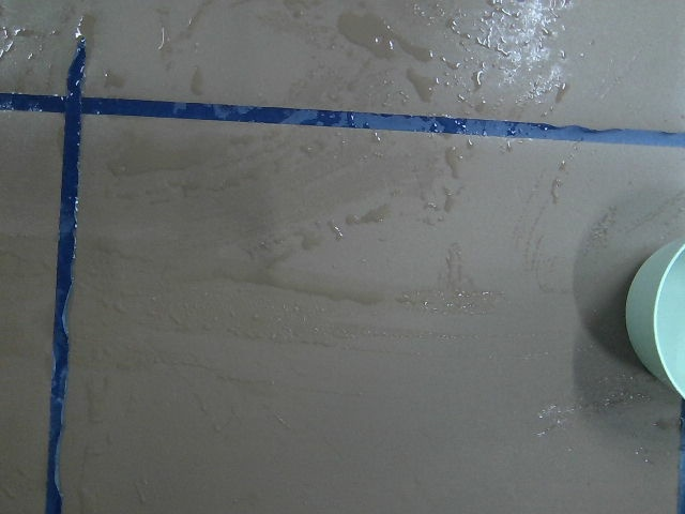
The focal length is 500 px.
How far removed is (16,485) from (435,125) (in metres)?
0.337

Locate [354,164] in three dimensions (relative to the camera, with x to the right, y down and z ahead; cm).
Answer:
(0.7, -6.0, 31.1)

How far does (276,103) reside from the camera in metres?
0.309

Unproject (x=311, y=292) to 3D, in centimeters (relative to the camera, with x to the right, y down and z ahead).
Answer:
(-1.9, 2.0, 30.9)

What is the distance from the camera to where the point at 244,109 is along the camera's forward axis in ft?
1.009

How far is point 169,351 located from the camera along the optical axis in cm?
30.4

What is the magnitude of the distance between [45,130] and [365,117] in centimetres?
19.5

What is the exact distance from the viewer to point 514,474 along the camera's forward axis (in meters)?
0.316

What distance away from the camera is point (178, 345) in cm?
30.4

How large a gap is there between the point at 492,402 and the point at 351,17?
25.8cm

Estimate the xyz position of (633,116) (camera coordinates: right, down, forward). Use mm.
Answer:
(188, -93, 322)

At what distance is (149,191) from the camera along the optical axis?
0.997ft

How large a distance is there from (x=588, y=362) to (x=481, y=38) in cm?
21.8

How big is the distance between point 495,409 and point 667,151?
0.202 metres

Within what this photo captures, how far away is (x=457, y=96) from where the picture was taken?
0.316 meters

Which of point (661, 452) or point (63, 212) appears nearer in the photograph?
point (63, 212)

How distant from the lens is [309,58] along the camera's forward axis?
310mm

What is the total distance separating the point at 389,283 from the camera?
1.025 feet

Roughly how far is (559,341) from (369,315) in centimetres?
12.3

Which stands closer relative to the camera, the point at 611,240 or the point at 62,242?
the point at 62,242
